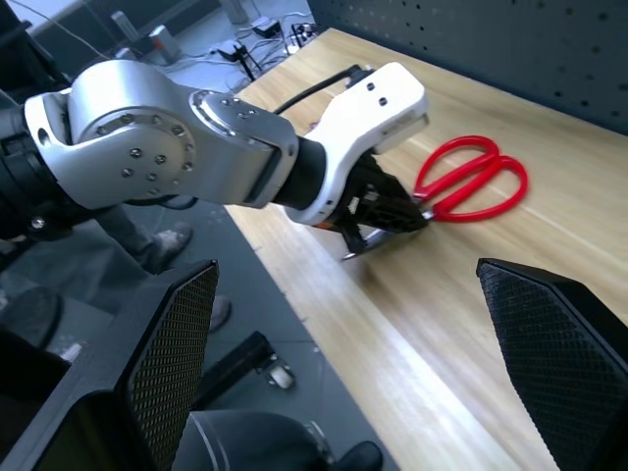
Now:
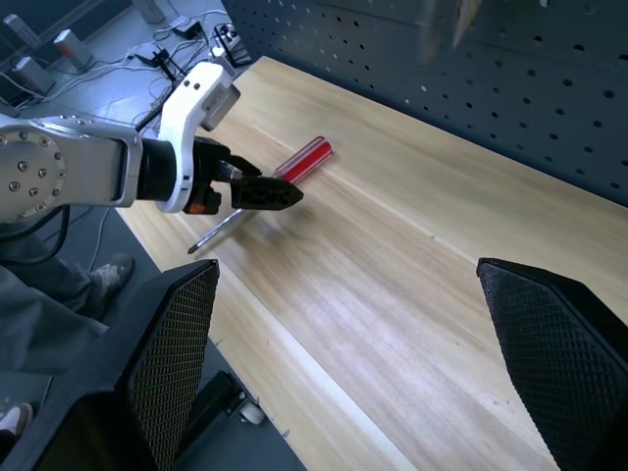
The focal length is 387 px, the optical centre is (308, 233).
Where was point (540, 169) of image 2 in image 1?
[576, 116]
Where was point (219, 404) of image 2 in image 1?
[251, 362]
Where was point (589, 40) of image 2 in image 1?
out of view
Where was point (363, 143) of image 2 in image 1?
hidden
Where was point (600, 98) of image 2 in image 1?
out of view
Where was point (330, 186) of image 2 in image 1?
hidden
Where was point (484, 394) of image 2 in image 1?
hidden
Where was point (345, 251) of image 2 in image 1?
hidden
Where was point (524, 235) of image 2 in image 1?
[549, 167]
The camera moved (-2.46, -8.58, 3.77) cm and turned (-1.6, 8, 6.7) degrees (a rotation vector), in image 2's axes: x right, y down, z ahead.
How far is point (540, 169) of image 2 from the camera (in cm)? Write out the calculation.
In image 1: (576, 116)
Lens distortion: small
Corrected for the turn = (576, 116) rotated by (1.6, -8, -6.7) degrees = (490, 88)
Parallax in y = 88 - 169 = -81 px
Pixels from centre = 88 - 233 = -145 px
Depth = (focal length * move down - pixels from centre * move ahead) / parallax = (387 * (-8.58) - (-145) * 3.77) / (-81) = (-3320.46 - (-546.65)) / (-81) = -2773.81 / (-81) = 34.2 cm
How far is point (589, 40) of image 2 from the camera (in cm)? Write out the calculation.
In image 1: out of view, so can't triangulate
Depth ~ 23.5 cm
